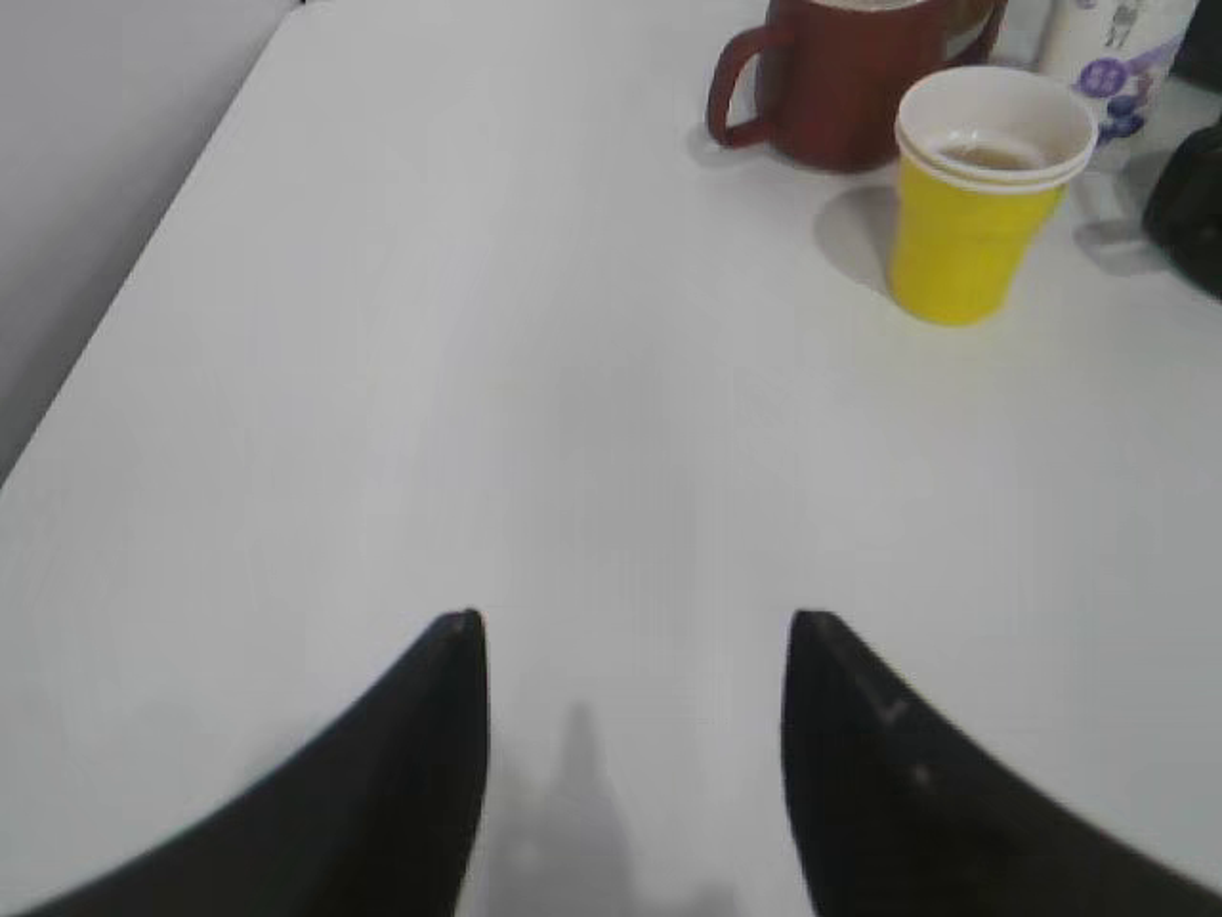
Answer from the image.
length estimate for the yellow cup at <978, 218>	9.9 cm
